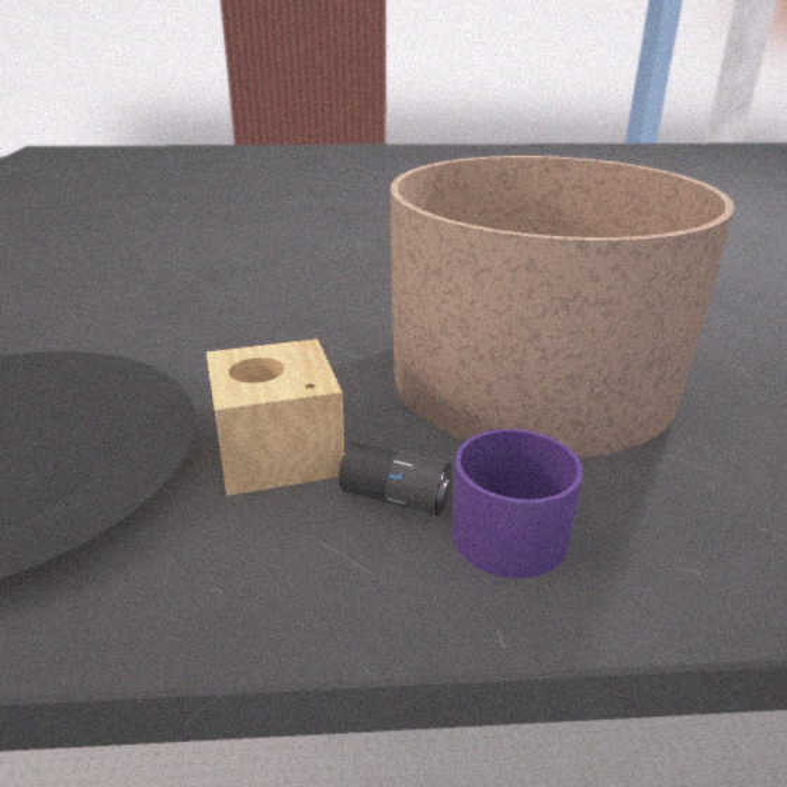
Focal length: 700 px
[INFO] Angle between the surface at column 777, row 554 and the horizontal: 0 degrees
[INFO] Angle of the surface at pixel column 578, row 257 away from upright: 0 degrees
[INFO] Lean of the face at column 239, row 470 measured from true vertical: 0 degrees
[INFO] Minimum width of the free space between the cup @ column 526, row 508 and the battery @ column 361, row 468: 0.6 centimeters
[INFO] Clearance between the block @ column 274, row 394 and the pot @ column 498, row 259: 5.0 centimeters
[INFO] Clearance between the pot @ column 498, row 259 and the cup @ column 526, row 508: 4.0 centimeters
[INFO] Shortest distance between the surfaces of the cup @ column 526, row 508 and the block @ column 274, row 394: 6.4 centimeters
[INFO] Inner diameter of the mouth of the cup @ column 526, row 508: 5.0 centimeters
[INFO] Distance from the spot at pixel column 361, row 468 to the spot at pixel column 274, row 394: 5.5 centimeters
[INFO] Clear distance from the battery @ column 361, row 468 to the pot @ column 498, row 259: 4.7 centimeters
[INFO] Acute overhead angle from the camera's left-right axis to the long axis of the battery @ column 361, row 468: 21 degrees
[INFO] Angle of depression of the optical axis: 30 degrees
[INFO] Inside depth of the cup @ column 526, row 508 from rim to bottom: 3.8 centimeters
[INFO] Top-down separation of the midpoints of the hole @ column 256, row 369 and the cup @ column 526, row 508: 14.2 centimeters
